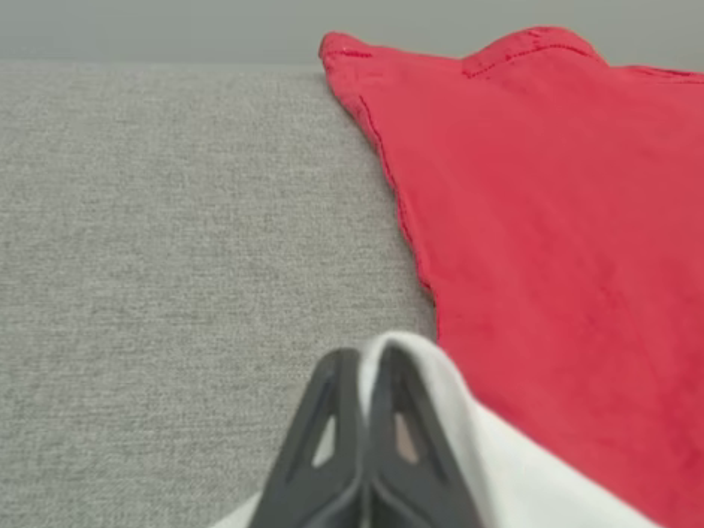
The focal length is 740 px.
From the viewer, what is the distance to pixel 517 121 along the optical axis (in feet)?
1.06

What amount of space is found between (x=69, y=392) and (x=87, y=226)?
7.1cm

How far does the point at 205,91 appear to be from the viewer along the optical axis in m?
0.33

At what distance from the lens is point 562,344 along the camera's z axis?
0.680 ft

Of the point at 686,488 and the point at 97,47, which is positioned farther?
the point at 97,47

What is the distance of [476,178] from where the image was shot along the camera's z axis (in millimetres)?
274

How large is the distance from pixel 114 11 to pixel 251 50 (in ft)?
0.36

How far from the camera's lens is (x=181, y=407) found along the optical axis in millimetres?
182

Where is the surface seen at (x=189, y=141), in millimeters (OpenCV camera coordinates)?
(-63, -48, 287)

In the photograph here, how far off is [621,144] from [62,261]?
227 millimetres

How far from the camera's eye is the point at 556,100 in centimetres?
34.5

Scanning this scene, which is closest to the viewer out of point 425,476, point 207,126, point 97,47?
point 425,476

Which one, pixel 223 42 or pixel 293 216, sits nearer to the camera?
pixel 293 216

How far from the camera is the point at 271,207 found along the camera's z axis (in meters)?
0.25

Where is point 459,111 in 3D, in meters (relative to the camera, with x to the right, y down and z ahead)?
(0.047, -0.066, 0.325)

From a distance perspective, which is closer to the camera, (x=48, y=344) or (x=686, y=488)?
(x=686, y=488)

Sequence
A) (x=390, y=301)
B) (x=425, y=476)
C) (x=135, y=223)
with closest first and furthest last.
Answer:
(x=425, y=476)
(x=390, y=301)
(x=135, y=223)

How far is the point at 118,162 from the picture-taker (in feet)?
0.88

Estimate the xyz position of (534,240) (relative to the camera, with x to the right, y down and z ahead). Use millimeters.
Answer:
(61, -8, 247)

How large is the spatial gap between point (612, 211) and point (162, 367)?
170 mm

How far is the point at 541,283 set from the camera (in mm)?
229

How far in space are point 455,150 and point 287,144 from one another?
66 mm

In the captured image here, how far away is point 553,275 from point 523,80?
6.10 inches
